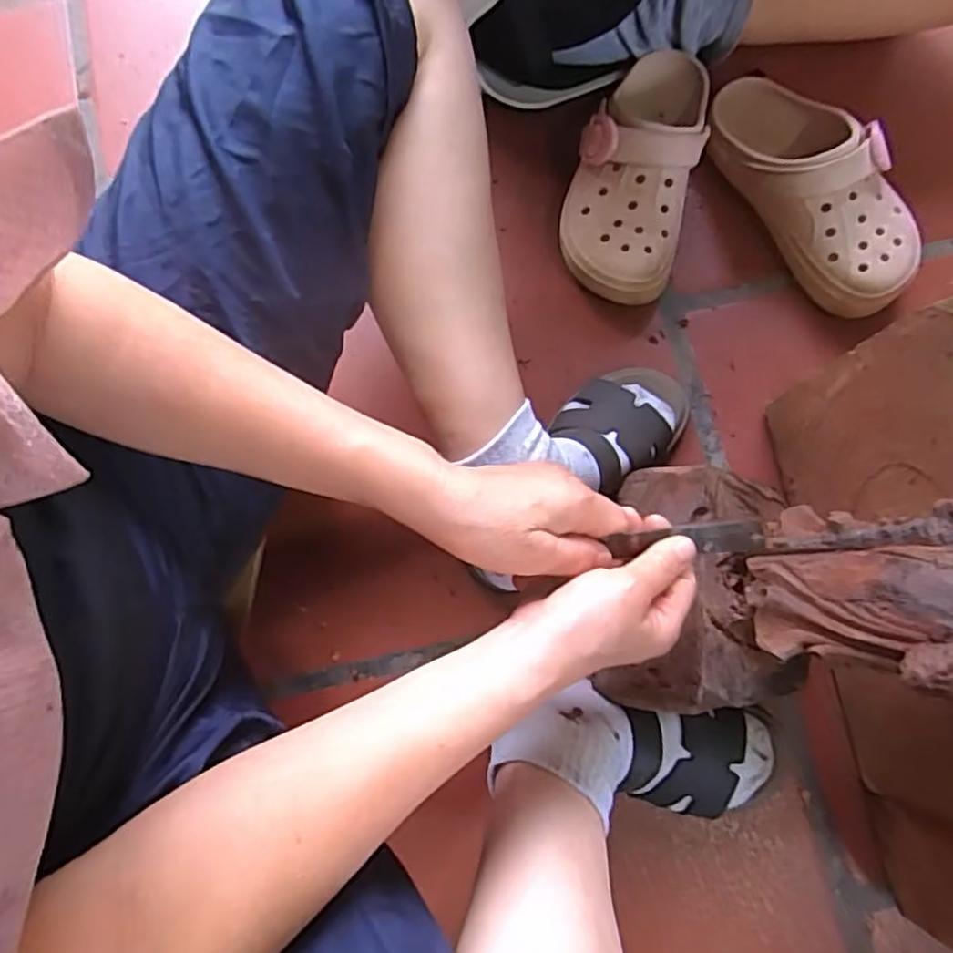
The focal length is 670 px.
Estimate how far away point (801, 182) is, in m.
0.546
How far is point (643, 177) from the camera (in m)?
0.555
